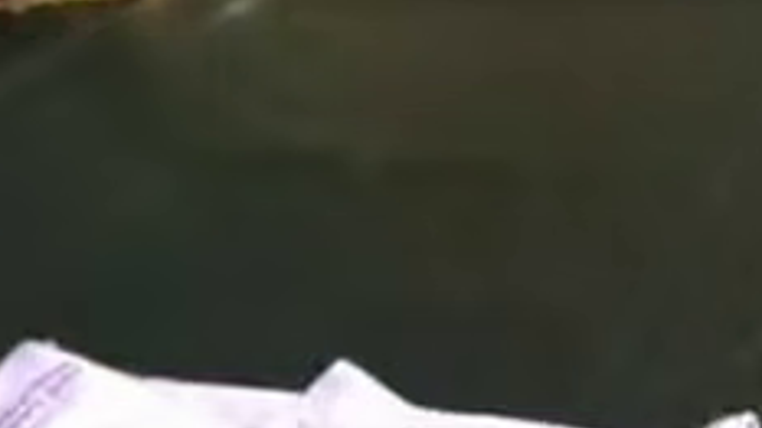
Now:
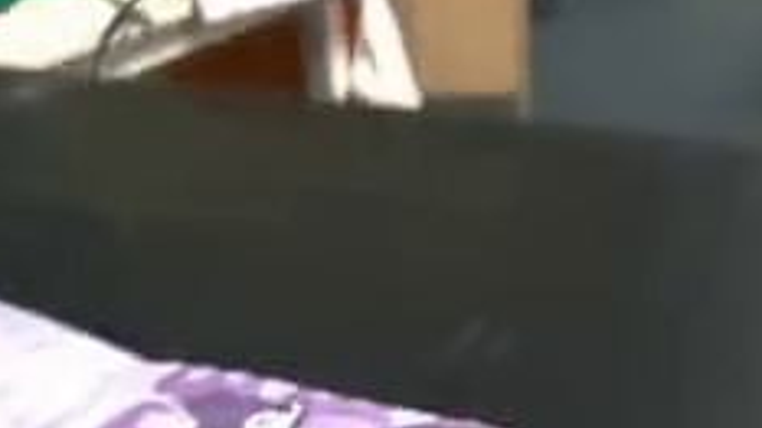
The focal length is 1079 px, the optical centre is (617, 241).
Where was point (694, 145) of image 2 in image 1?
out of view
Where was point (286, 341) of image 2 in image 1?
[576, 308]
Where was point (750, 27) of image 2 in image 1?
out of view
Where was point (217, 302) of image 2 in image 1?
[483, 257]
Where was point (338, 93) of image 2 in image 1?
out of view
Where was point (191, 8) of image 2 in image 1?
out of view
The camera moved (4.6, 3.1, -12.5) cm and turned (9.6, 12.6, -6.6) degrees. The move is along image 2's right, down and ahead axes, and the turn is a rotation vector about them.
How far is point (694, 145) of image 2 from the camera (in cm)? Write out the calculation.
Match in image 1: out of view, so can't triangulate
Estimated depth ≈ 65.1 cm
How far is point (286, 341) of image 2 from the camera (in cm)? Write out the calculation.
Match in image 1: (576, 308)
Lens distortion: small
Without the rotation = (576, 308) rotated by (-9.6, -12.6, 6.6) degrees = (309, 479)
Parallax in y = 479 − 341 = 138 px
Pixels from centre = 479 − 241 = 238 px
Depth = (focal length × move down − pixels from centre × move ahead) / parallax = (1079 × 3.1 − 238 × (-12.5)) / 138 = (3344.9 − (-2975)) / 138 = 6319.9 / 138 = 45.8 cm
